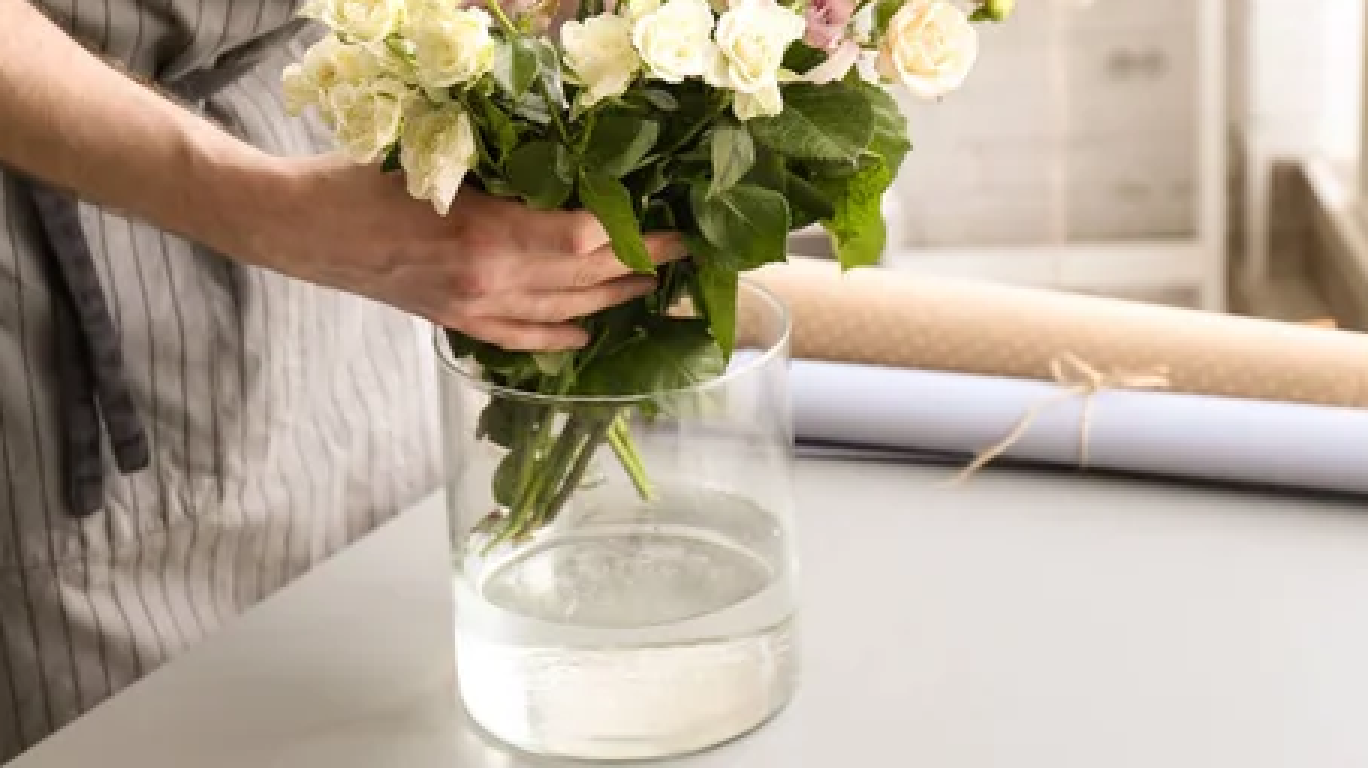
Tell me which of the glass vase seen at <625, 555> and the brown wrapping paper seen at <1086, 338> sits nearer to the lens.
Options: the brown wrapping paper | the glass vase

the glass vase

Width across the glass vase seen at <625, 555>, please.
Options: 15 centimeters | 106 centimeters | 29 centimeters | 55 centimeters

15 centimeters

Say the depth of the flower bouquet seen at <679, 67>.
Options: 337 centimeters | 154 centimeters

154 centimeters

